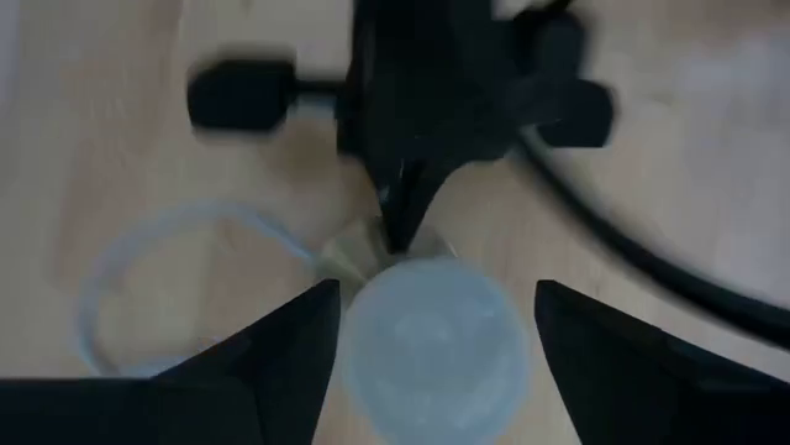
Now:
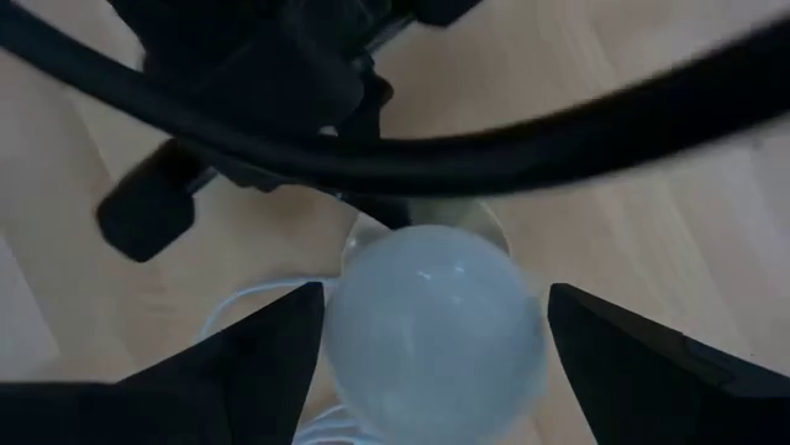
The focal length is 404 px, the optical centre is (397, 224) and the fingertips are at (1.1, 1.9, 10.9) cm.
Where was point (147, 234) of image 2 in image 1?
[223, 112]
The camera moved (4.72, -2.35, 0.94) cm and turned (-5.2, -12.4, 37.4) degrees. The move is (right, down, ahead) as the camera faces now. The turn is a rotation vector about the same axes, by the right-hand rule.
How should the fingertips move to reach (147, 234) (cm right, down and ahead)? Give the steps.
In image 1: (223, 112)
Lens distortion: small
Corrected for the turn = (223, 112) rotated by (5.2, 12.4, -37.4) degrees = (272, 180)
Disparity in x = 272 - 147 = 125 px
Pixels from centre = 272 - 397 = -125 px
Depth = (focal length · move right - pixels from centre · move ahead) / disparity = (404 · 4.72 - (-125) · 0.94) / 125 = (1906.88 - (-117.5)) / 125 = 2024.38 / 125 = 16.2 cm
Right of the camera ≈ -10.2 cm
Down from the camera ≈ 0.4 cm
From the fingertips = (right, down, depth) - fingertips = (-10.2, 0.4, 16.2) - (1.1, 1.9, 10.9) = (-11.3, -1.5, 5.3) cm
Between the fingers? no
